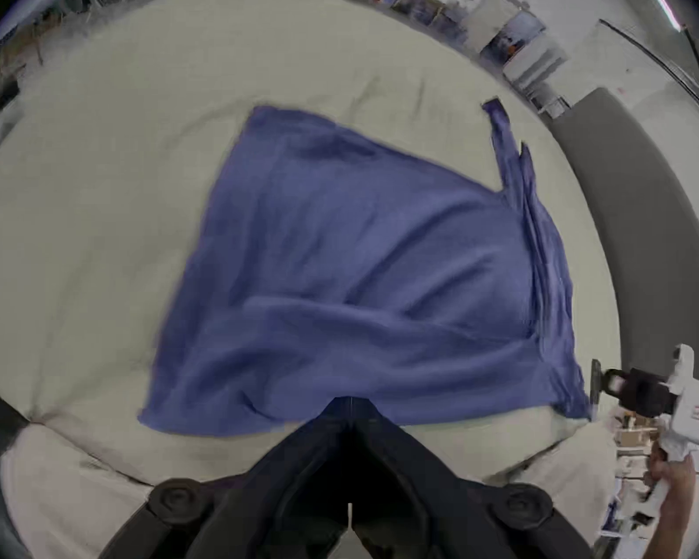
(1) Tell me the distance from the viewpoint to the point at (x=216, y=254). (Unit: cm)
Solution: About 16.8 cm
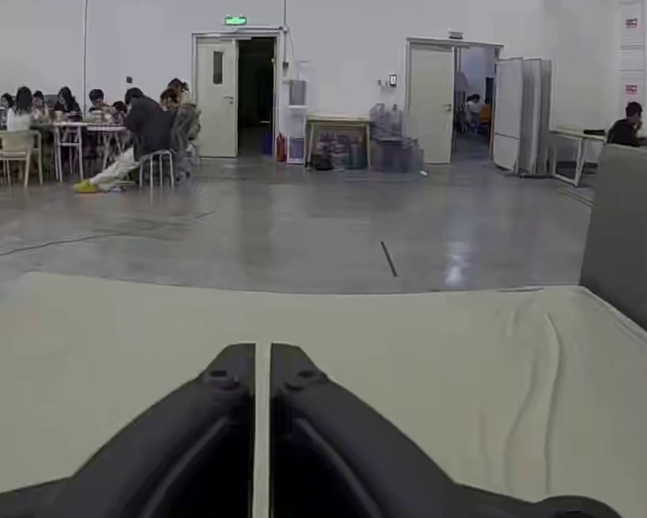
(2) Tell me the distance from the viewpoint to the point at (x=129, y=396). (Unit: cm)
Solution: About 87.4 cm
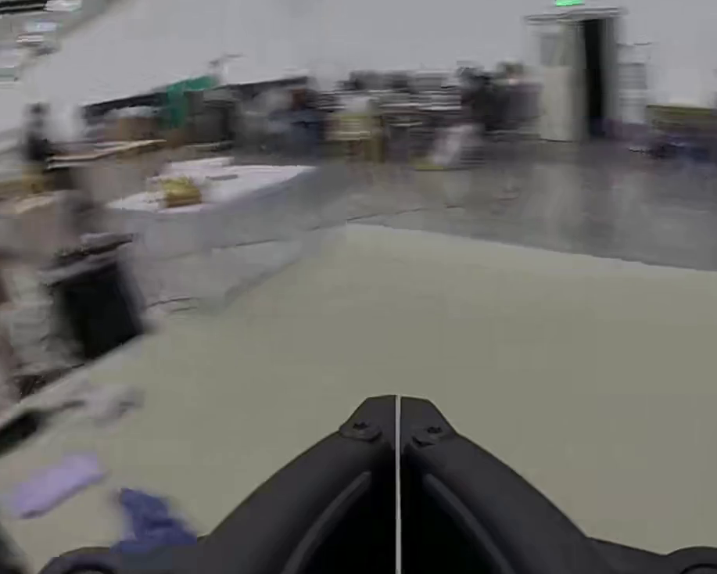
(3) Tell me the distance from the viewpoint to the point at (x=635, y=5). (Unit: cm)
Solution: About 491.8 cm
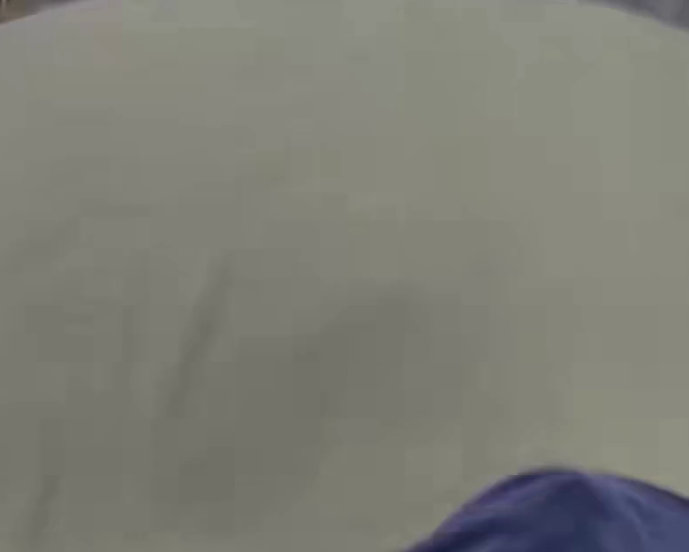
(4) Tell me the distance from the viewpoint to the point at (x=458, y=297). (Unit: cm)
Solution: About 27.2 cm
